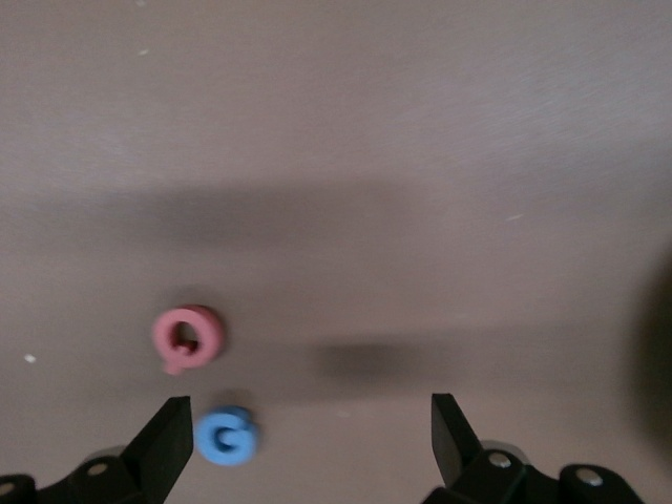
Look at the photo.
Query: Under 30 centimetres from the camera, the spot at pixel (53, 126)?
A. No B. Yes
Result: B
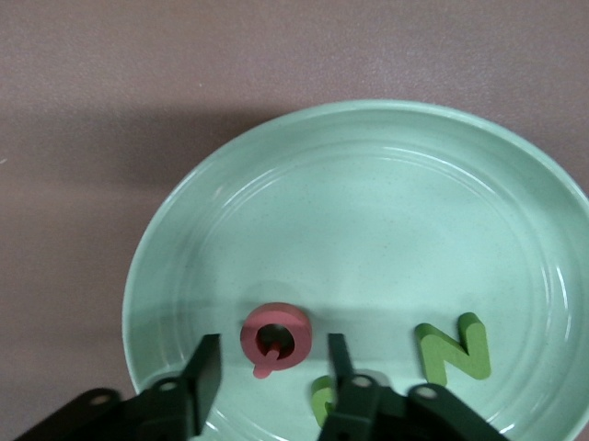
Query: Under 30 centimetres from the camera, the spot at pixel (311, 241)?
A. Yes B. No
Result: A
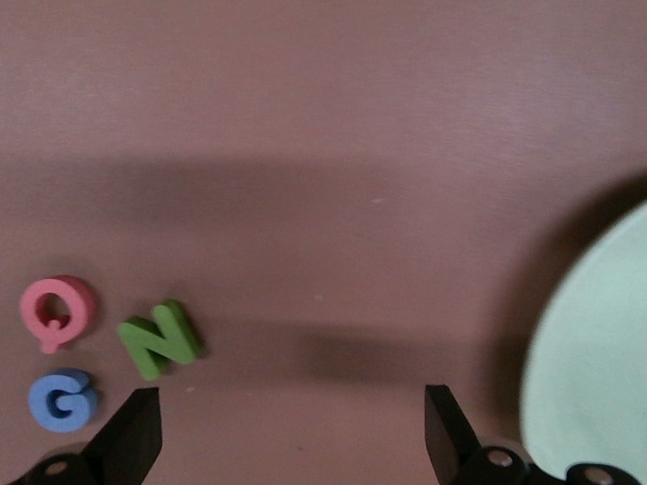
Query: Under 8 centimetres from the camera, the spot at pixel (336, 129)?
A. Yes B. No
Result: B
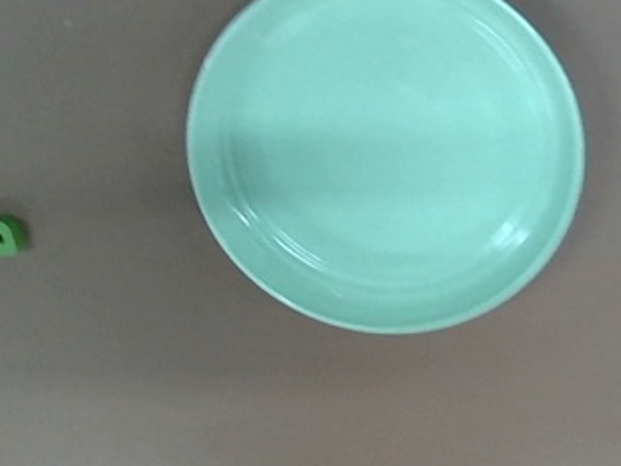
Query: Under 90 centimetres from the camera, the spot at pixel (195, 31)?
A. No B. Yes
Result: B
